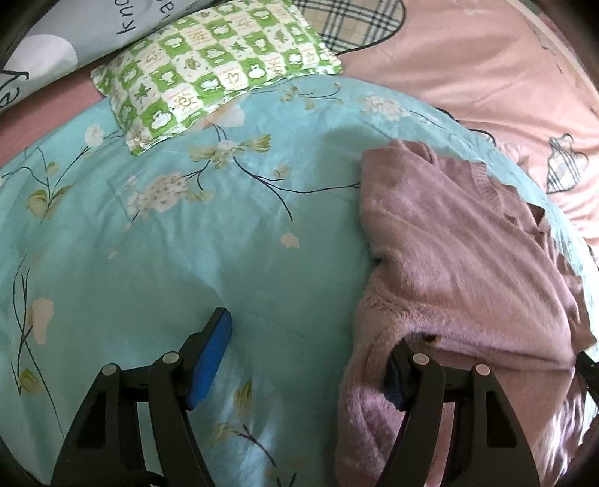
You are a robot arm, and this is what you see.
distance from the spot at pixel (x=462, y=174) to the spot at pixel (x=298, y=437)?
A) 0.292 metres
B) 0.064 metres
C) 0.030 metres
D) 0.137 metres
A

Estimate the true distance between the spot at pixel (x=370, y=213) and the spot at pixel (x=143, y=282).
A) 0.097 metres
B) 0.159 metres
B

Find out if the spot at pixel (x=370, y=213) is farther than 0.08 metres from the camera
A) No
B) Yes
B

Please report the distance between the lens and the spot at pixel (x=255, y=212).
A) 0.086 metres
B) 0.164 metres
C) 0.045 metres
B

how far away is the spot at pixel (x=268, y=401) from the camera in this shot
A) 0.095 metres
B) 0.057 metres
A

